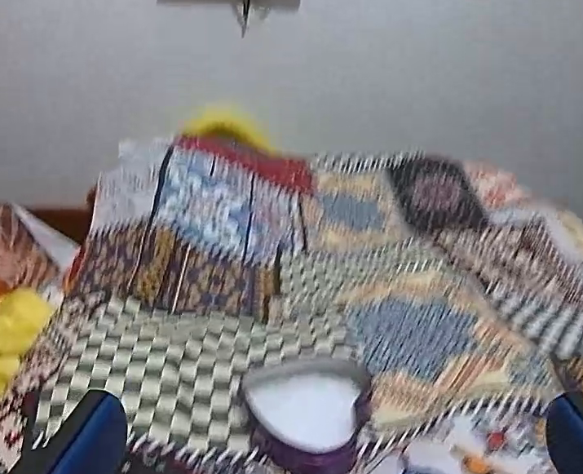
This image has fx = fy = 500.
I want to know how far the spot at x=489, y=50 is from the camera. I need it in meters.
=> 1.433
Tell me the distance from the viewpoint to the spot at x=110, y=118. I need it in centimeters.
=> 145.1
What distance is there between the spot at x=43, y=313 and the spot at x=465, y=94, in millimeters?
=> 1391
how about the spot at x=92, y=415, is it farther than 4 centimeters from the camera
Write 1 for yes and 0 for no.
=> 1
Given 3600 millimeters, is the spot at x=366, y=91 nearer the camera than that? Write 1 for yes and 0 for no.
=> 1
